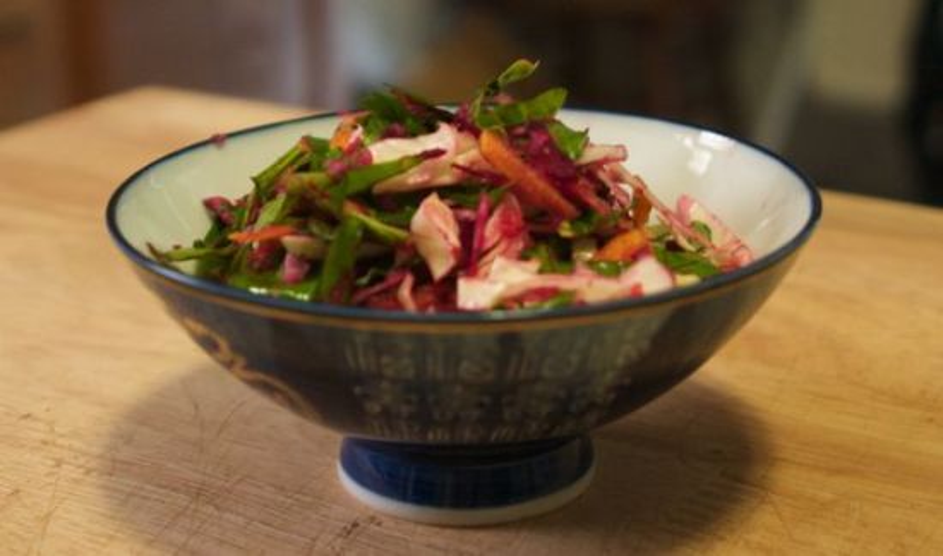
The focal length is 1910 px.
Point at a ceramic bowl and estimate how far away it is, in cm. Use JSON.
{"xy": [487, 364], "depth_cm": 38.2}
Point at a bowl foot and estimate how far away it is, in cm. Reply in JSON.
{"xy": [465, 477], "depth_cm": 43.0}
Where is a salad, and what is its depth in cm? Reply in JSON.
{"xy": [458, 215], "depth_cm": 42.1}
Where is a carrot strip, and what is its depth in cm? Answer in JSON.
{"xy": [523, 177], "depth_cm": 42.2}
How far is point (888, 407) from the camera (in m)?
0.49
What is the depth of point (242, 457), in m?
0.46
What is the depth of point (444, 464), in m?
0.43
